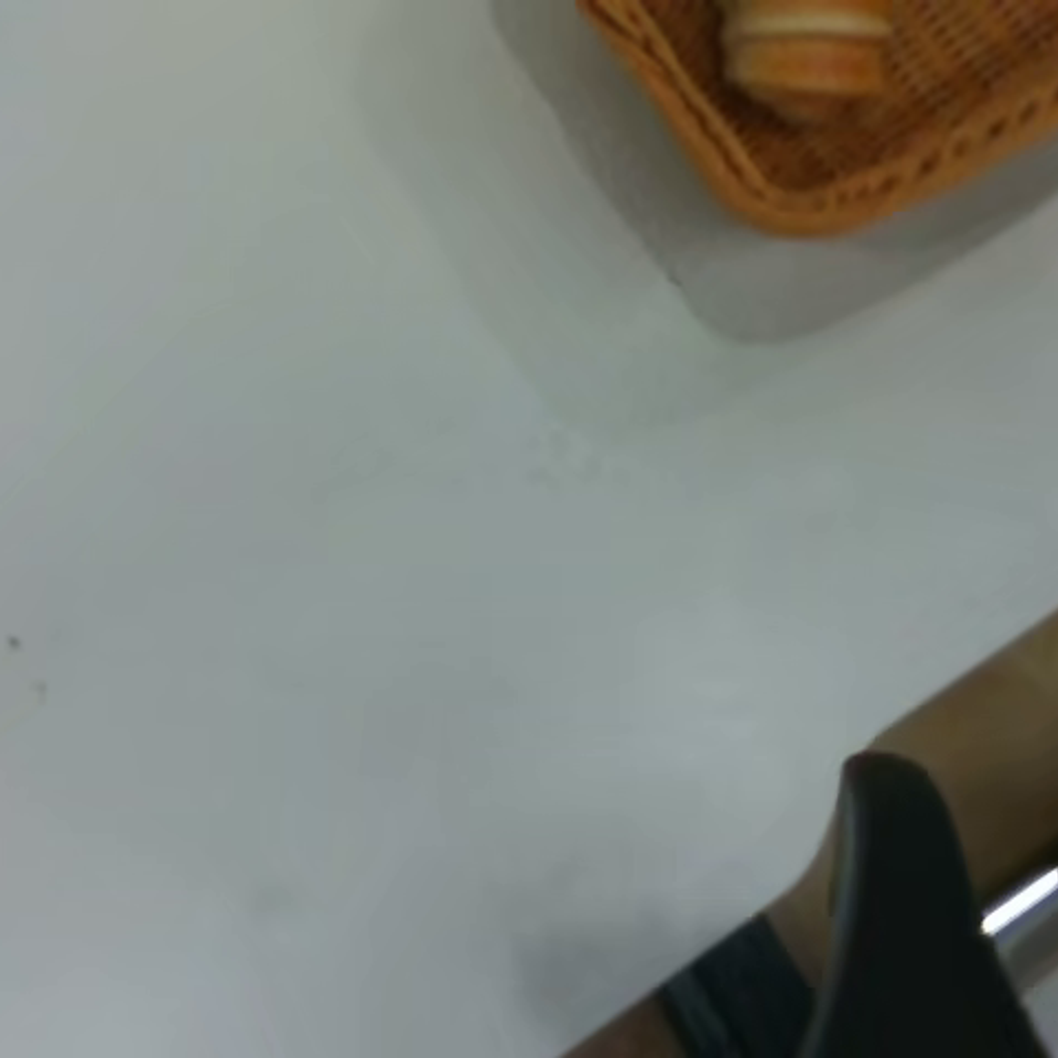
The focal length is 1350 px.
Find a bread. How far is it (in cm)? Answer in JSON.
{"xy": [807, 49], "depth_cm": 46.3}
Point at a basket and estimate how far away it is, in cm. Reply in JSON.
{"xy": [942, 166], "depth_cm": 41.0}
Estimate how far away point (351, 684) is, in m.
0.473
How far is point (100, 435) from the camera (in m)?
0.496
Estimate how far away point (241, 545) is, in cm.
48.5
